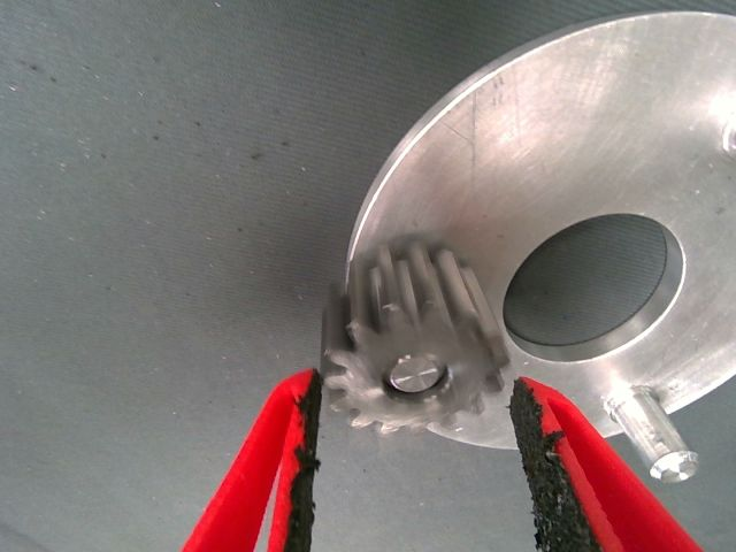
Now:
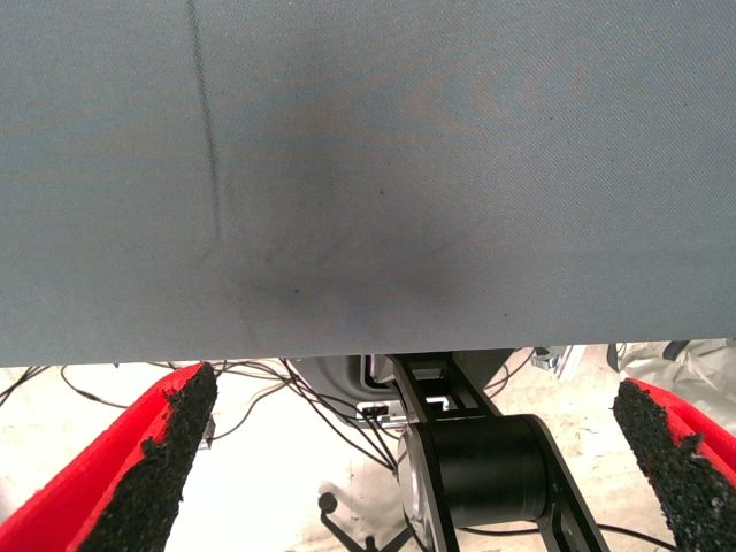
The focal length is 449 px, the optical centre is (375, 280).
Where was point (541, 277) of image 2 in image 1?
out of view
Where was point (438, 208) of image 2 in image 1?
out of view
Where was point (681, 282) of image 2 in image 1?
out of view
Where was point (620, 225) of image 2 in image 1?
out of view
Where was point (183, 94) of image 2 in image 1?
out of view
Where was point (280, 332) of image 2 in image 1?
out of view
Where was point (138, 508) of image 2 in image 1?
on the gripper
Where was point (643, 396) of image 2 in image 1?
on the gripper
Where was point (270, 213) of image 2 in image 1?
out of view
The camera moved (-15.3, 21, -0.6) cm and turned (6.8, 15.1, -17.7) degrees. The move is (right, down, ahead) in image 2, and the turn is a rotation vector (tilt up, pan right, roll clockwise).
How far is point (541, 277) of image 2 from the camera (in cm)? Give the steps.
In image 1: out of view, so can't triangulate
Depth ~ 22.7 cm
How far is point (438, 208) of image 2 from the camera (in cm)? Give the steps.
In image 1: out of view, so can't triangulate
Depth ~ 20.2 cm
